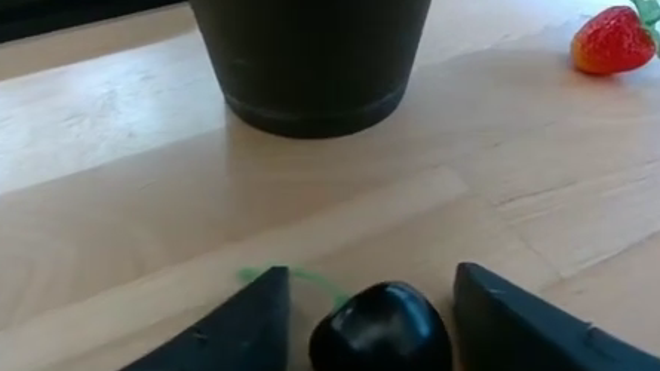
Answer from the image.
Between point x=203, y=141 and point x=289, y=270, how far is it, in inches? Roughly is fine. 2
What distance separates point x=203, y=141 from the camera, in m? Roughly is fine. 0.15
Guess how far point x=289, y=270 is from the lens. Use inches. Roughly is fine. 5
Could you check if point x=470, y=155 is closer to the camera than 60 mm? no
